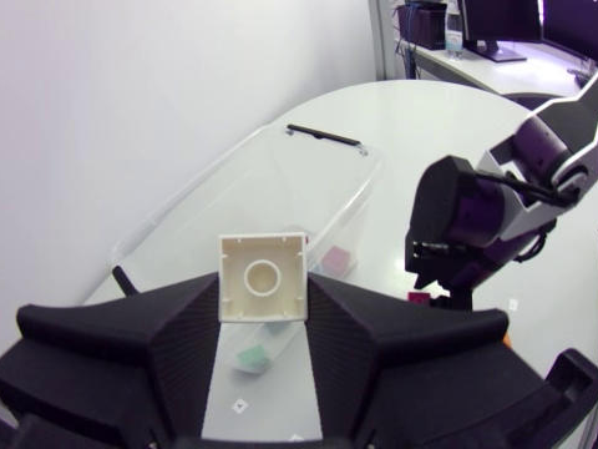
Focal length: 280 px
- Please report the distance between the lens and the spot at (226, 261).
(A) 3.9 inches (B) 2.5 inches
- A
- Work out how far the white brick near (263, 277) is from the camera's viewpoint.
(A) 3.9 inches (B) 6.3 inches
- A
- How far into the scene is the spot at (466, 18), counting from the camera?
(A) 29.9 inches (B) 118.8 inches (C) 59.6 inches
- A
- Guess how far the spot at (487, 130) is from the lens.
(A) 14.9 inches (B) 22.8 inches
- B
